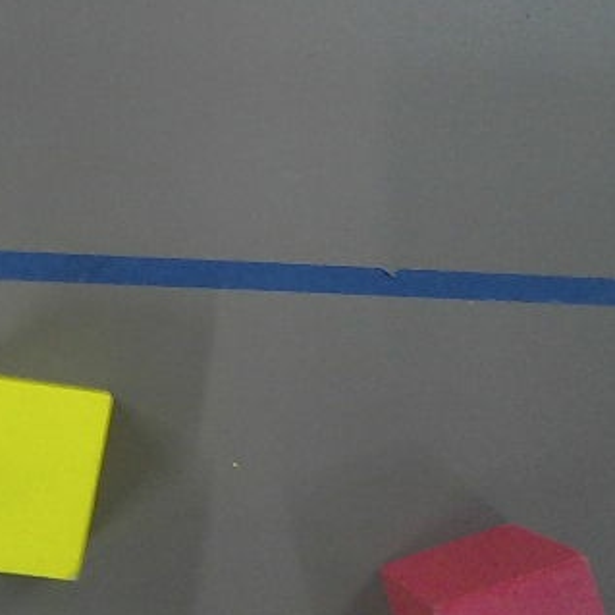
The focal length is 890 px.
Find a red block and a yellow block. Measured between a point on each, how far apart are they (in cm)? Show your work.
Red block: at (504, 588), depth ≈ 26.2 cm
Yellow block: at (12, 448), depth ≈ 24.1 cm
Gap across the image ≈ 14.7 cm
Depth gap = 26.2 − 24.1 = 2.1 cm
Total distance = √(gap across the image² + depth gap²) = √(14.7² + 2.1²) = 14.8 cm
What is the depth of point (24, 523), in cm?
23.8
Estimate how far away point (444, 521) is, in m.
0.30
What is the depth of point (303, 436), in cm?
29.8
